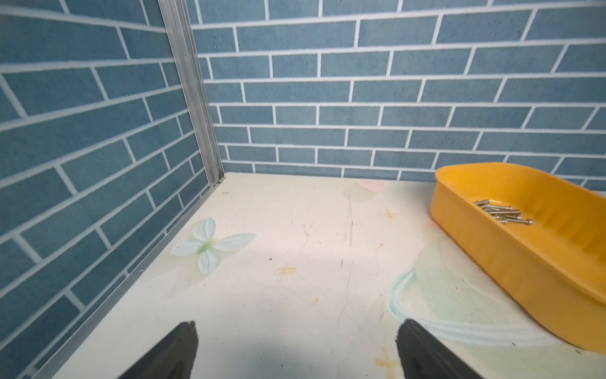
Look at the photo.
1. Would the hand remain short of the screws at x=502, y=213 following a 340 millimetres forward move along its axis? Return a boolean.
false
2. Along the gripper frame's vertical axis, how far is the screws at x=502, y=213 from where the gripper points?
77 millimetres down
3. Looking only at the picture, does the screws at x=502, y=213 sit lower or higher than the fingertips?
higher
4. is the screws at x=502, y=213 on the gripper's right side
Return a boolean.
true
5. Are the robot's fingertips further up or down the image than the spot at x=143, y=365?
up
